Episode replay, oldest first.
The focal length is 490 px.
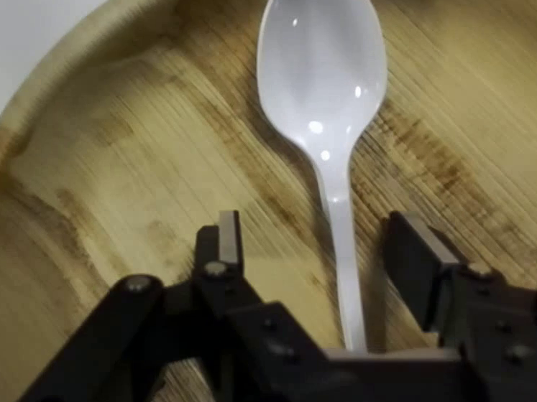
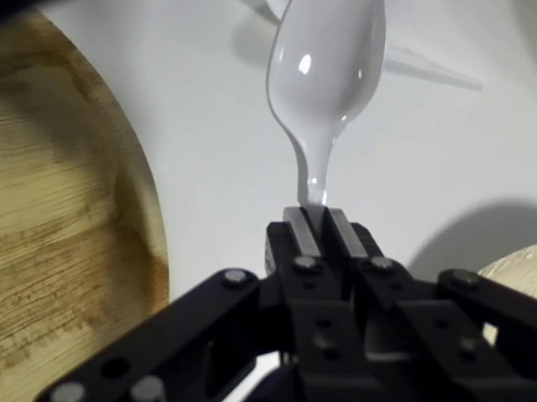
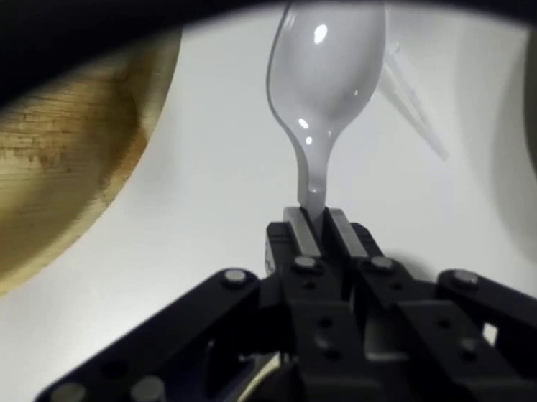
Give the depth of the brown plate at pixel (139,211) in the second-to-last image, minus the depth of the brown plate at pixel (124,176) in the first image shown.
2.5 centimetres.
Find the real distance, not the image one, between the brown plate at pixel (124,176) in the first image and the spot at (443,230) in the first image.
10.8 centimetres.
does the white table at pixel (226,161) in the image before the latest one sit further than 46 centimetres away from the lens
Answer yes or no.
No.
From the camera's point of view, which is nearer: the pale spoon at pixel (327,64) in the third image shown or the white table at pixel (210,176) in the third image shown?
The pale spoon.
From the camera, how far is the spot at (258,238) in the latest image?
26.8 centimetres.
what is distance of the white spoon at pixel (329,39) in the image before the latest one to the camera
16.5 centimetres.
